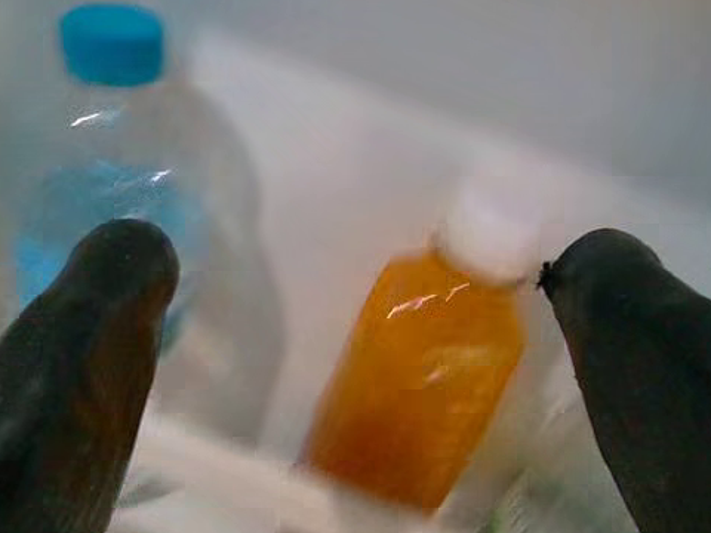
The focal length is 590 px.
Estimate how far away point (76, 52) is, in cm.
17.3
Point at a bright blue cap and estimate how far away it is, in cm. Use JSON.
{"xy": [111, 40], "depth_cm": 17.1}
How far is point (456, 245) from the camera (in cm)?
16.7
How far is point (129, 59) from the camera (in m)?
0.17
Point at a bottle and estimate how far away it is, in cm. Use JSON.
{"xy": [437, 339], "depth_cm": 16.8}
